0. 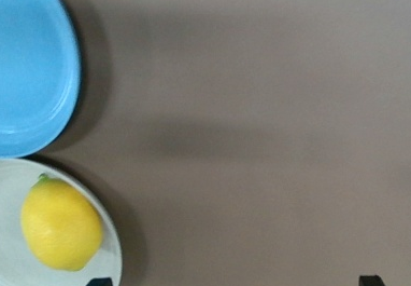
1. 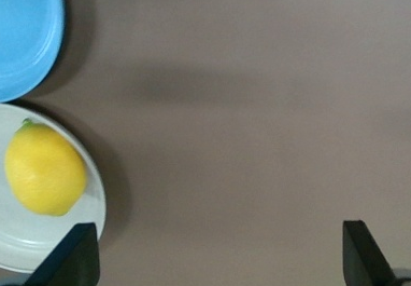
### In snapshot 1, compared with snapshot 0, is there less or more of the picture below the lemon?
More.

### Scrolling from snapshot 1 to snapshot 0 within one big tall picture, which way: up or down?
Up.

